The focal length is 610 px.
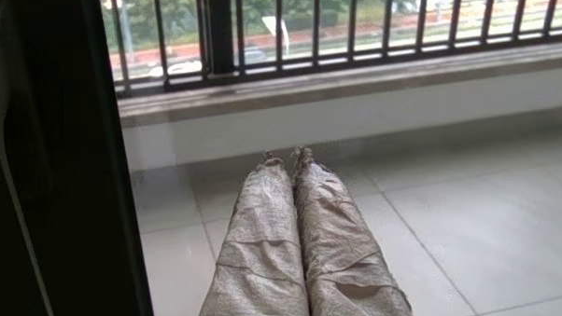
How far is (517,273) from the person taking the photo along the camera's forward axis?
1.91 meters

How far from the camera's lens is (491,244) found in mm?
2025

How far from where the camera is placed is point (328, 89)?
2.47 metres

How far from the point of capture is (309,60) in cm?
265.7

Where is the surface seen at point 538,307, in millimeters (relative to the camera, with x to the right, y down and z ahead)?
(744, 436, 1781)

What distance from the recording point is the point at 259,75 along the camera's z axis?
2552mm

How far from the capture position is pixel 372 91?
2.50 meters

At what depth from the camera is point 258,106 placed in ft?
7.95

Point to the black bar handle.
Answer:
(13, 198)

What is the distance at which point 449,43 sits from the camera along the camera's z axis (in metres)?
2.78

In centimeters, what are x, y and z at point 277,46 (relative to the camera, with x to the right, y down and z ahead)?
(-2.1, -46.5, 260.0)
